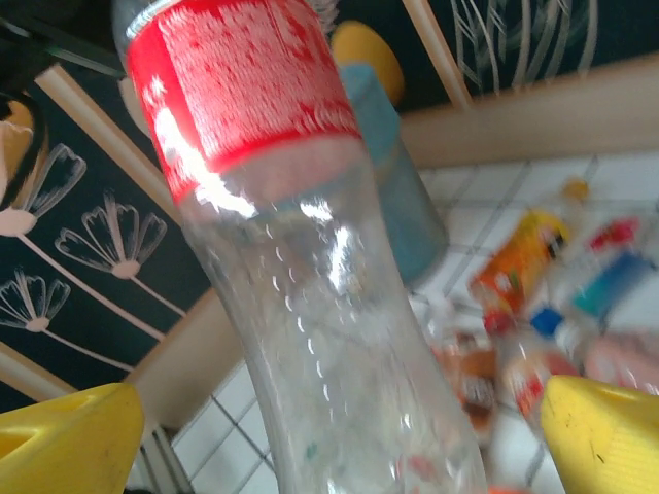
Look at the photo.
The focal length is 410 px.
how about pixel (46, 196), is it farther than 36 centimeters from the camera yes
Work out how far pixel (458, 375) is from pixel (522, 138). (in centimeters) Approximately 47.8 centimeters.
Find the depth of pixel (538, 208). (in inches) Roughly 19.4 inches.
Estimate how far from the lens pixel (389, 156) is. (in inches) Approximately 19.3 inches.
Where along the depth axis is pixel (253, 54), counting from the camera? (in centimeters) Close to 10.4 centimeters.
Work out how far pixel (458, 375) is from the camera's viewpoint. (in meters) Close to 0.398 meters.
